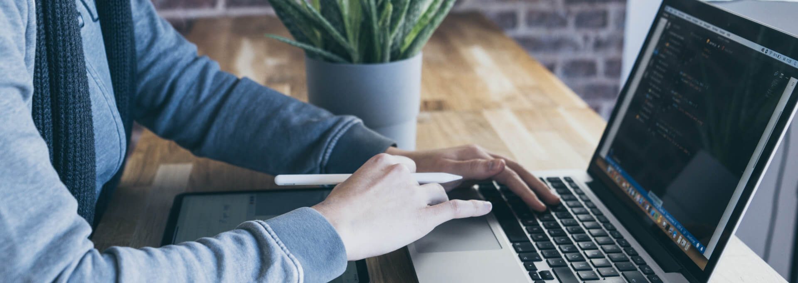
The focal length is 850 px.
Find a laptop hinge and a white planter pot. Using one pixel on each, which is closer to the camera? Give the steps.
Laptop hinge: at (635, 227), depth ~ 81.8 cm
White planter pot: at (370, 94), depth ~ 97.3 cm
Compare the depths: 81.8 < 97.3
Closer to the camera: laptop hinge
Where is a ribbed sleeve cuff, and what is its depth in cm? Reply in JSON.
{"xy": [356, 149], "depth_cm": 90.6}
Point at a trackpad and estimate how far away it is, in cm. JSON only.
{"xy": [459, 237], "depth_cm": 80.2}
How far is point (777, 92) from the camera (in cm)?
71.4
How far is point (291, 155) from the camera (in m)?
0.927
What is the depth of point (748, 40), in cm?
75.3
